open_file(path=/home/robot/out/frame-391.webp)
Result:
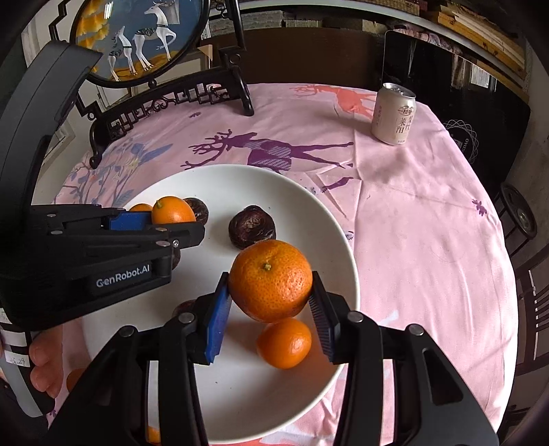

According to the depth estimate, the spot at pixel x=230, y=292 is 10.4 cm from the camera.
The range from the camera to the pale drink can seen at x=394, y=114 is 23.5 cm.
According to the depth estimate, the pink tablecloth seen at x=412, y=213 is 19.5 cm from the camera.
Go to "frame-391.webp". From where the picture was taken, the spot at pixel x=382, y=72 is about 66.9 cm away.
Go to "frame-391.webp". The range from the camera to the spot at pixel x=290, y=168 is 24.8 cm.
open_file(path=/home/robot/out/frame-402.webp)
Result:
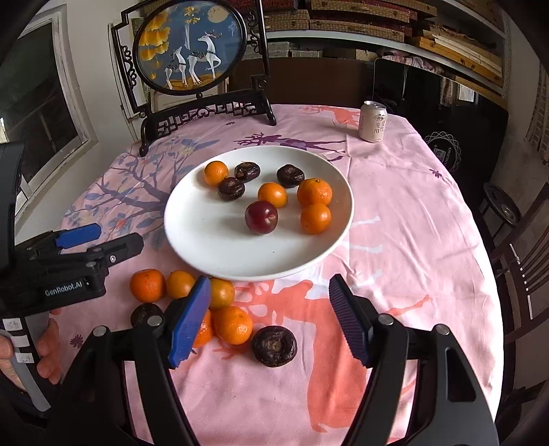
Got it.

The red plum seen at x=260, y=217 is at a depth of 24.2 cm.
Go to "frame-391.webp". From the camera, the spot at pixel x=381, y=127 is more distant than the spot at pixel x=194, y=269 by 8.5 cm.
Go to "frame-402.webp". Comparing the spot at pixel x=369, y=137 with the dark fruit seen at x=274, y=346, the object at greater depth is the spot at pixel x=369, y=137.
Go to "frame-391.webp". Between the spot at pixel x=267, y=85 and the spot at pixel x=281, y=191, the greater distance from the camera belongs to the spot at pixel x=267, y=85.
